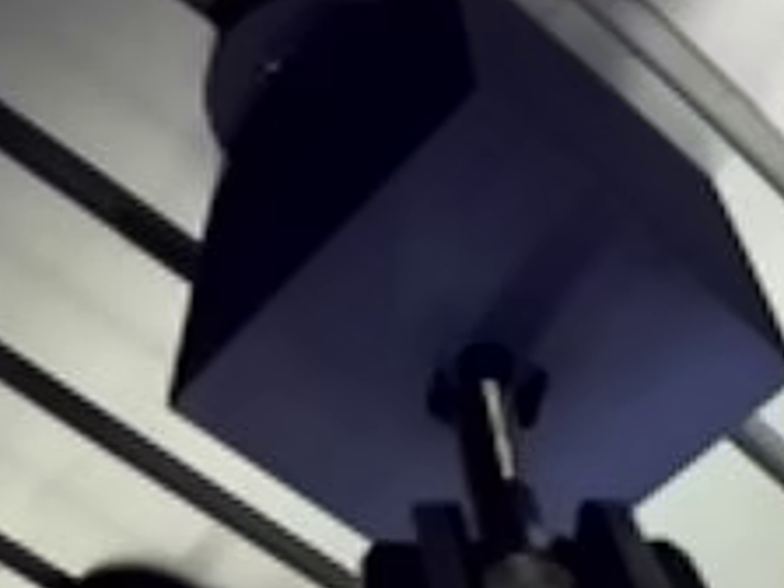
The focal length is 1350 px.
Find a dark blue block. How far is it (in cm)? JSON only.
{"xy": [460, 204], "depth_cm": 19.4}
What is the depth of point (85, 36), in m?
0.254
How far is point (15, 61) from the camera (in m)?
0.258
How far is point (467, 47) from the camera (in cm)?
19.7
